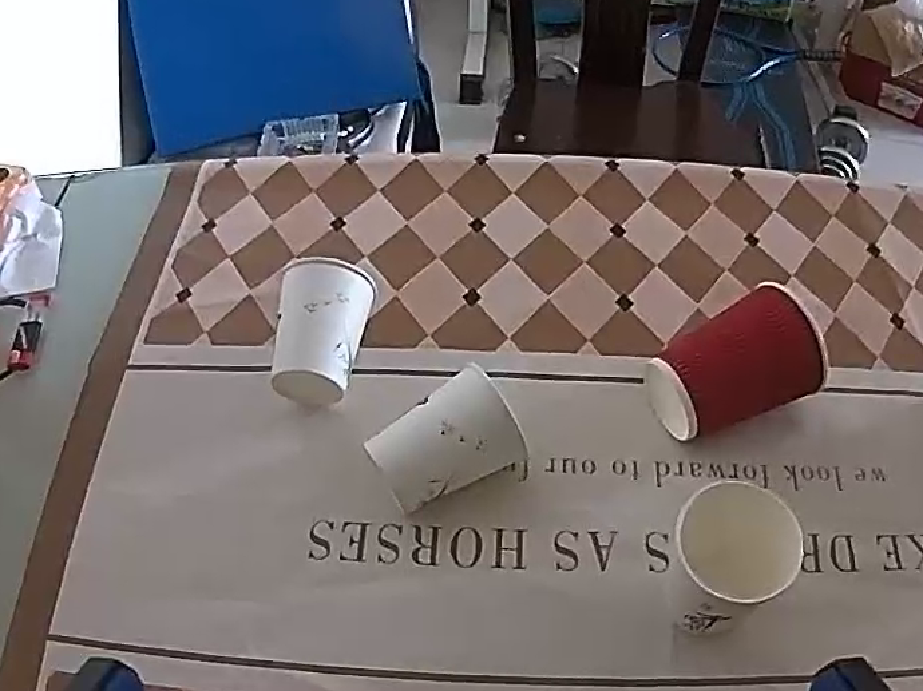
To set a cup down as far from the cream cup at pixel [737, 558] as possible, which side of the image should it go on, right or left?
left
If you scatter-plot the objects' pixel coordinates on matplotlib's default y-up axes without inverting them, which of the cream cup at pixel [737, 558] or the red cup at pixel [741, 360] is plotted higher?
the cream cup
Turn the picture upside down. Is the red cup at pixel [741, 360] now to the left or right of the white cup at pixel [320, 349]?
left
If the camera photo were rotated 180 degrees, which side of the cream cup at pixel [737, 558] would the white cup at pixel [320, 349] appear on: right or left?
right
